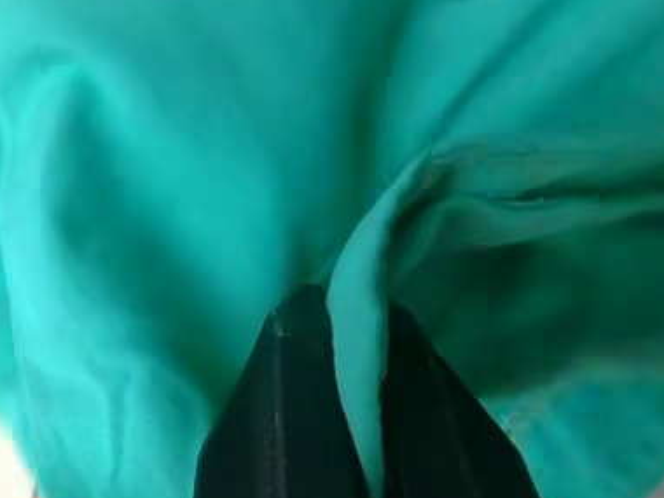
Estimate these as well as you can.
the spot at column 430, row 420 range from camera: 2.6 in
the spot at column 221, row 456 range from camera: 2.5 in
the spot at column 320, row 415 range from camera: 2.6 in
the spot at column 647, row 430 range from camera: 4.2 in
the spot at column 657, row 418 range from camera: 4.2 in
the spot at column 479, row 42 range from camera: 4.3 in
